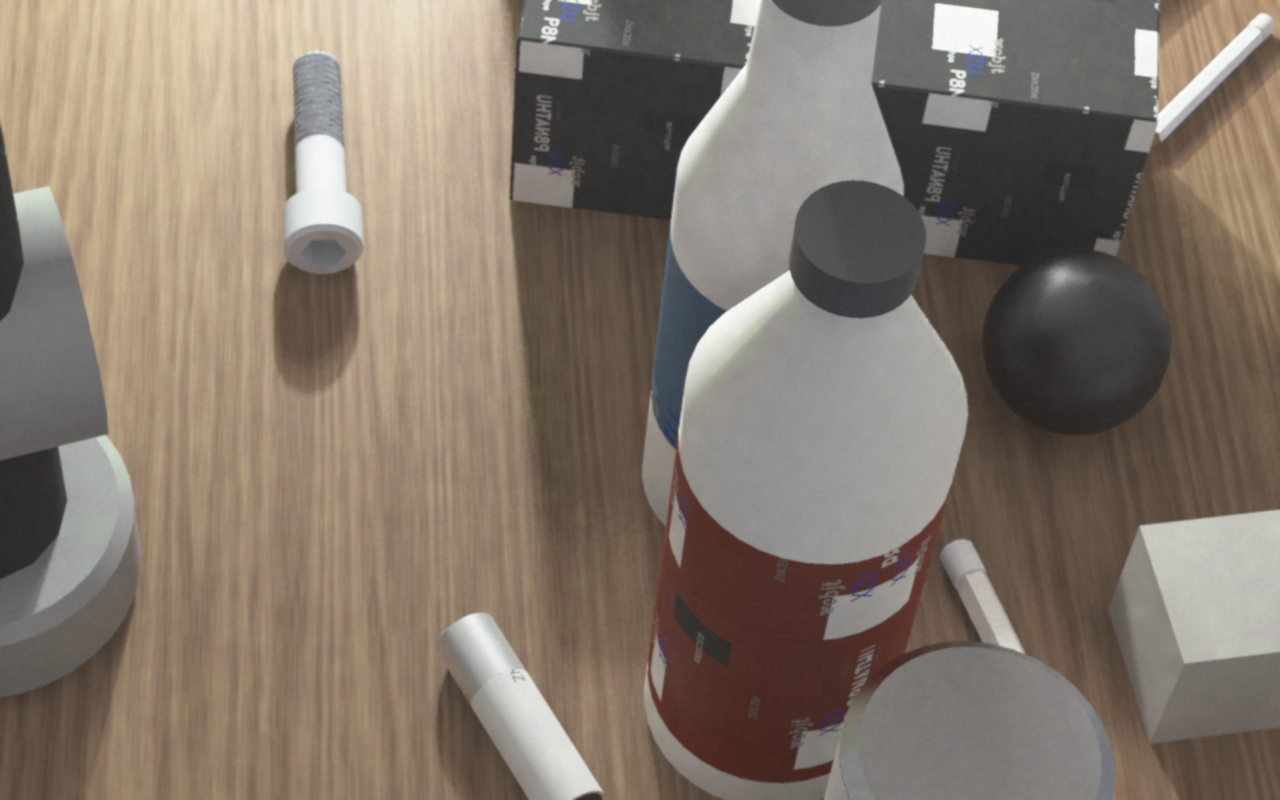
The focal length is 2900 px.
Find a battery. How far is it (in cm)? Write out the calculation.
Position in the image: (514, 712)
Edges: (490, 735), (544, 701)
Apparent size = √((544 − 490)² + (735 − 701)²) = 64 px
Actual size ≈ 1.8 cm
Depth = focal length × actual size ÷ apparent size = 2900 × 1.8 ÷ 64 = 81.6 cm
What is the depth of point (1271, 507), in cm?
88.2
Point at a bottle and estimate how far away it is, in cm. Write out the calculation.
Position in the image: (802, 502)
Edges: (673, 473), (943, 511)
Apparent size = √((943 − 673)² + (511 − 473)²) = 273 px
Actual size ≈ 6.8 cm
Depth = focal length × actual size ÷ apparent size = 2900 × 6.8 ÷ 273 = 72.2 cm
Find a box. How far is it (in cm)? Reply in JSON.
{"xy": [951, 85], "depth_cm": 87.1}
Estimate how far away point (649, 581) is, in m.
0.852
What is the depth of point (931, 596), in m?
0.856
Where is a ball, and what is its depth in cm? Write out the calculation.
Position in the image: (1076, 341)
Edges: (982, 342), (1170, 342)
Apparent size = 1170 − 982 = 188 px
Actual size ≈ 5.6 cm
Depth = focal length × actual size ÷ apparent size = 2900 × 5.6 ÷ 188 = 86.4 cm
